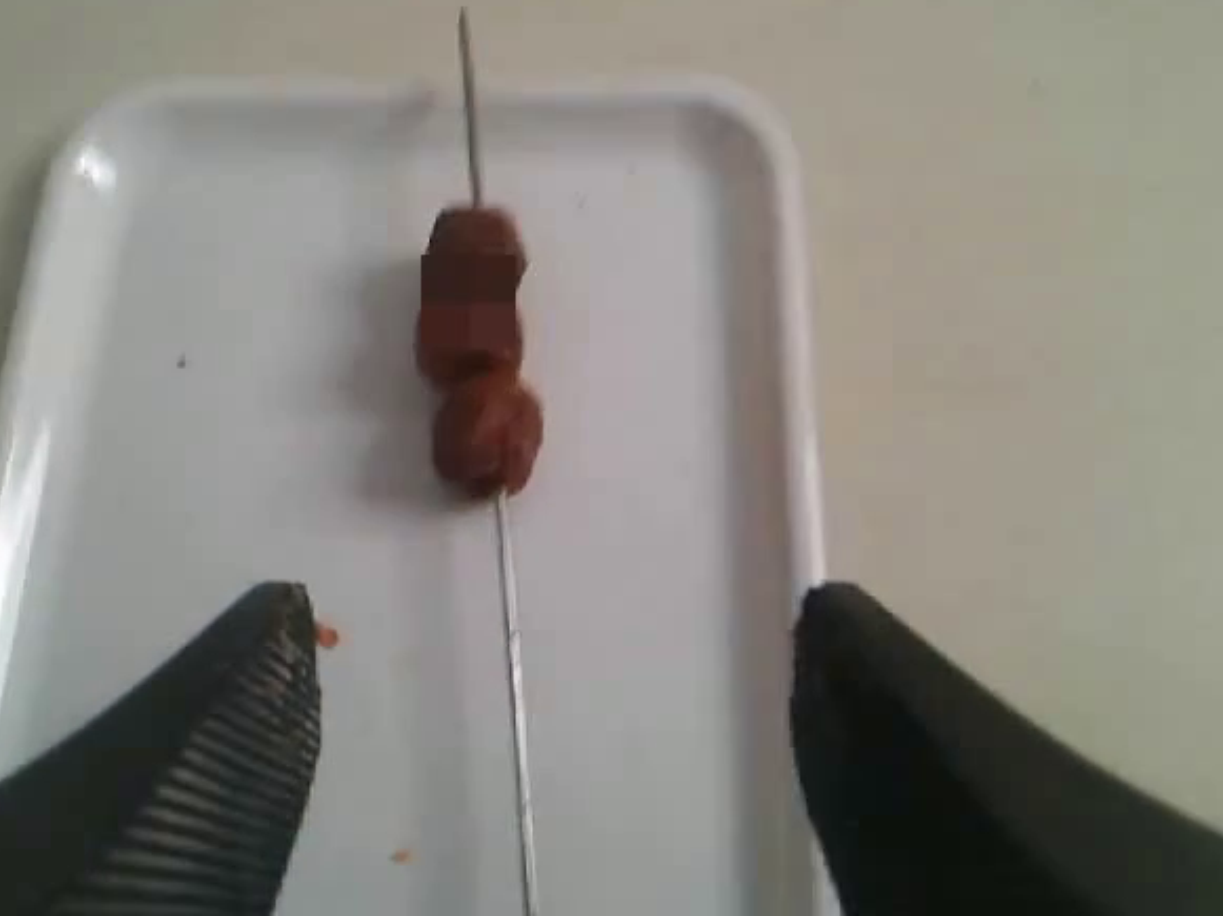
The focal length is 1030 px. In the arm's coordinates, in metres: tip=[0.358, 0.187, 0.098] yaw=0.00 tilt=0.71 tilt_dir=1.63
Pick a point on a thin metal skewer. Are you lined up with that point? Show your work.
Thin metal skewer: pixel (464, 26)
Spot straight below the gripper: (573, 702)
Gap right in the image ≈ -0.032 m
Gap up in the image ≈ 0.179 m
Image right, in the arm's axes = (cos(yaw), sin(yaw)) = (cos(0.00), sin(0.00)) = (1.000, 0.000)
Image up, in the arm's axes = (-sin(yaw), cos(yaw)) = (0.000, 1.000)
Move = gap right * image right + gap up * image up = -0.032 * (1.000, 0.000) + 0.179 * (0.000, 1.000) = (-0.032, 0.179) m
New position = tip + move = (0.358, 0.187) + (-0.032, 0.179) = (0.326, 0.366) m
Length of the move = sqrt((-0.032)^2 + 0.179^2) = 0.182 m
Lined up (within 0.02 m)? 0.182 >= 0.02, so no
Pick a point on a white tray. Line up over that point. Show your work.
White tray: pixel (211, 426)
Spot straight below the gripper: (573, 702)
Gap right in the image ≈ -0.088 m
Gap up in the image ≈ 0.063 m
Image right, in the arm's axes = (cos(yaw), sin(yaw)) = (cos(0.00), sin(0.00)) = (1.000, 0.000)
Image up, in the arm's axes = (-sin(yaw), cos(yaw)) = (0.000, 1.000)
Move = gap right * image right + gap up * image up = -0.088 * (1.000, 0.000) + 0.063 * (0.000, 1.000) = (-0.088, 0.063) m
New position = tip + move = (0.358, 0.187) + (-0.088, 0.063) = (0.270, 0.250) m
Length of the move = sqrt((-0.088)^2 + 0.063^2) = 0.108 m
Lined up before the move (within 0.02 m)? 0.108 >= 0.02, so no
